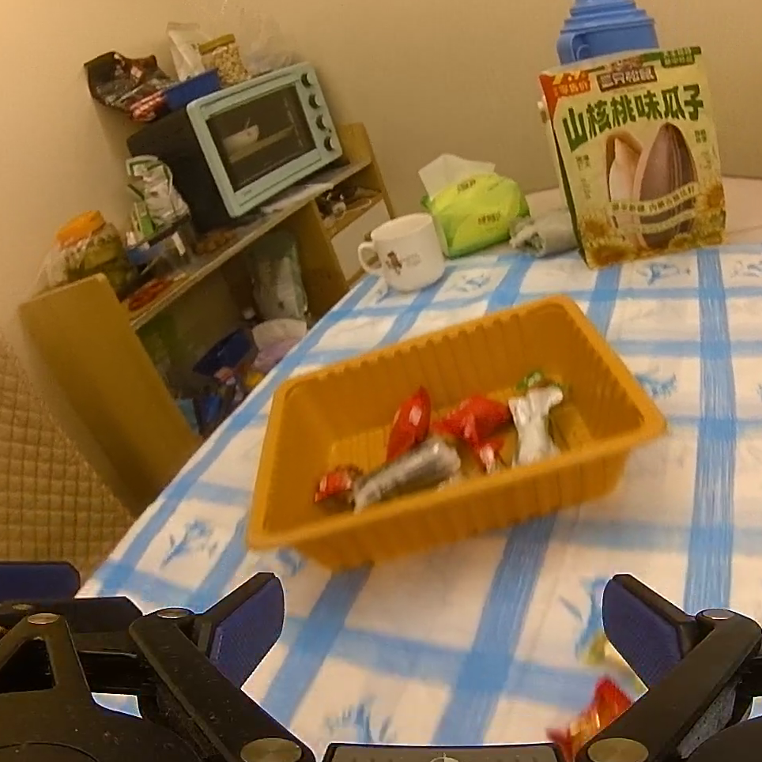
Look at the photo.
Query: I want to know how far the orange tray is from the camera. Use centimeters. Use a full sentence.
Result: The distance from the camera to the orange tray comes out to 36.6 cm.
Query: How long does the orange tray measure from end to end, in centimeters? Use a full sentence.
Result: The real-world length of the orange tray comes to approximately 27.3 cm.
